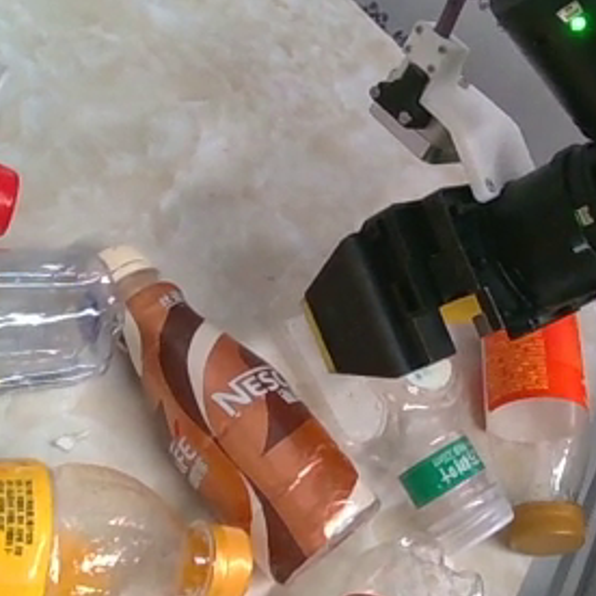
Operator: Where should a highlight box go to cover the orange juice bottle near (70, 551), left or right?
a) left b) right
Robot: a
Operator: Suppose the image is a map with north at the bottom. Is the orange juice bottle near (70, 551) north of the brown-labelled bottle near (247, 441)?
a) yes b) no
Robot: a
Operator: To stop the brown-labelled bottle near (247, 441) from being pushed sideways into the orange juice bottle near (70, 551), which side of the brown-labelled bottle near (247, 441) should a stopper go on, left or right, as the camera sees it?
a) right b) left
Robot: b
